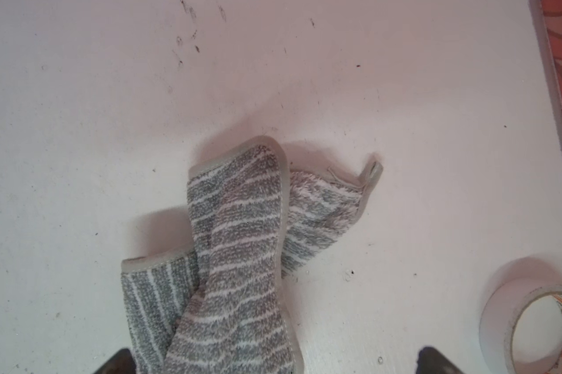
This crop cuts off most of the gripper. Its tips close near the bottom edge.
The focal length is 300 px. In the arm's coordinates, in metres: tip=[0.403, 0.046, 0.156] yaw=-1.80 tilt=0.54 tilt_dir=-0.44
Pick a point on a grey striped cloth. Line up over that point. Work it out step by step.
Grey striped cloth: at (214, 339)
Spot straight below the gripper: (258, 291)
Error right in the image: about -0.028 m
Error up in the image: about -0.027 m
Image right, in the arm's axes = (cos(yaw), sin(yaw)) = (cos(-1.80), sin(-1.80)) = (-0.227, -0.974)
Image up, in the arm's axes = (-sin(yaw), cos(yaw)) = (0.974, -0.227)
Move = error right * image right + error up * image up = -0.028 * (-0.227, -0.974) + (-0.027) * (0.974, -0.227) = (-0.020, 0.033) m
Target = tip + move = (0.403, 0.046) + (-0.020, 0.033) = (0.383, 0.079) m
Distance to move = sqrt((-0.020)^2 + 0.033^2) = 0.039 m
Lined up to begin with (within 0.02 m)? 0.039 >= 0.02, so no
